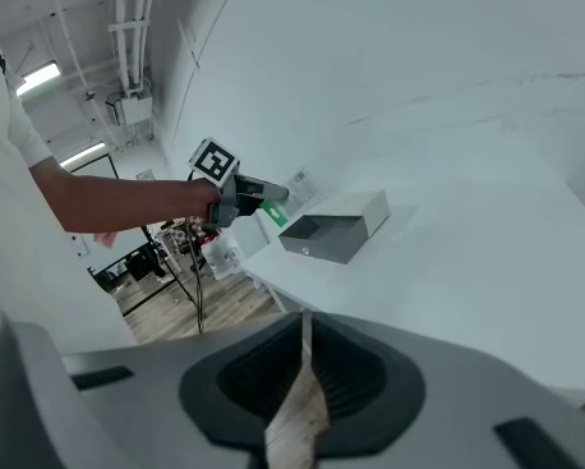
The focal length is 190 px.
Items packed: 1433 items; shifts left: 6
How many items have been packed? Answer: 1433 items
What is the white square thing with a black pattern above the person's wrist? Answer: A printed square marker
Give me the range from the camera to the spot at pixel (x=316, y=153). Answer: 0.89 m
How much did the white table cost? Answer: Can't tell from the photo
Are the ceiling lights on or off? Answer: The ceiling lights are on.
